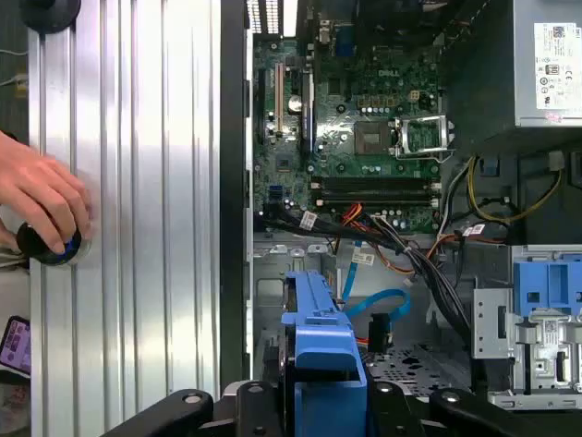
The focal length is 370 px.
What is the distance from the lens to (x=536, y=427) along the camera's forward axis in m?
0.093

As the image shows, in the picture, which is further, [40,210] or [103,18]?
[103,18]

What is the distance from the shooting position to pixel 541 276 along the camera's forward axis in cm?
30.8

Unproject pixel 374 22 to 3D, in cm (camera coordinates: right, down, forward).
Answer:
(9.2, -21.6, 40.4)

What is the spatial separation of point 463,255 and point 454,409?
31.9 cm

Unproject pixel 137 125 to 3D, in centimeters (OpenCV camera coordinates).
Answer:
(-20.0, -12.2, 47.6)

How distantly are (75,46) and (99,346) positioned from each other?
0.394 meters

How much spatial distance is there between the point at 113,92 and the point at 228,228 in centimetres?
30.6

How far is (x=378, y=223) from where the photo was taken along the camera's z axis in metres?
0.420

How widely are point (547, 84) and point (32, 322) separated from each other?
0.635 metres

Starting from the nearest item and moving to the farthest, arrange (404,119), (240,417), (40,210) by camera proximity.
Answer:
(240,417)
(40,210)
(404,119)

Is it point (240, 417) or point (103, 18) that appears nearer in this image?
point (240, 417)

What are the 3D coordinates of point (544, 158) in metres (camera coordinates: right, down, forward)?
(0.300, -0.071, 0.431)

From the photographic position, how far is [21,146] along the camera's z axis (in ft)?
1.362

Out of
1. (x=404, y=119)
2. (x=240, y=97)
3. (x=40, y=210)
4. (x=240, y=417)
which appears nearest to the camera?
(x=240, y=417)

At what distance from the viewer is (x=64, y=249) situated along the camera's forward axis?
406 mm

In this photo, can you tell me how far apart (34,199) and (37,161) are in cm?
5.0

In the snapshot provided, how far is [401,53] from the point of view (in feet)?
1.537

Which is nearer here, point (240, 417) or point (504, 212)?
point (240, 417)

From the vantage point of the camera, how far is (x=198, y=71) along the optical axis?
18.96 inches

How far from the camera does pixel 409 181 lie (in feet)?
1.494

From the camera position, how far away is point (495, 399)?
1.028 feet

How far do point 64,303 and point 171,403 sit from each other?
1.485ft
